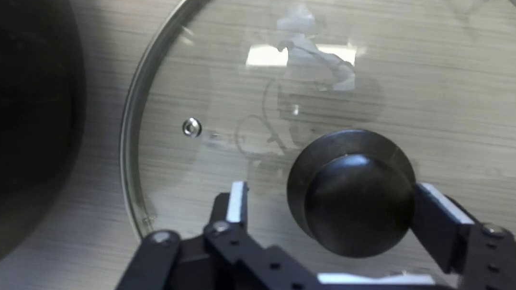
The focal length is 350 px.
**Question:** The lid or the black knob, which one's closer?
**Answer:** the black knob

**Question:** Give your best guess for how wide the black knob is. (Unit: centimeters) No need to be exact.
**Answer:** 6 centimeters

